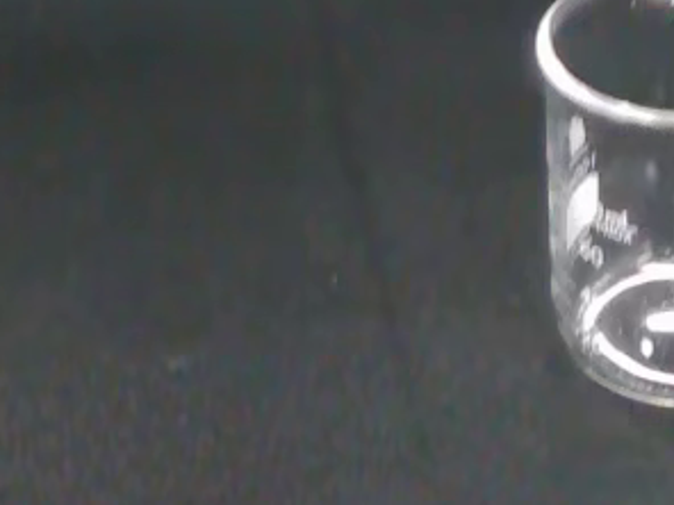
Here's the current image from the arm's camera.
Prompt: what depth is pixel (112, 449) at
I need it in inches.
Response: Measured from the camera, pixel (112, 449) is 11.9 in away.

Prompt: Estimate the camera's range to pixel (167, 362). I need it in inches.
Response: Pixel (167, 362) is at a depth of 12.6 in.

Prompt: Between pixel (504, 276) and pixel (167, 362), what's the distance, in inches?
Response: Pixel (504, 276) and pixel (167, 362) sit about 3.2 in from each other.

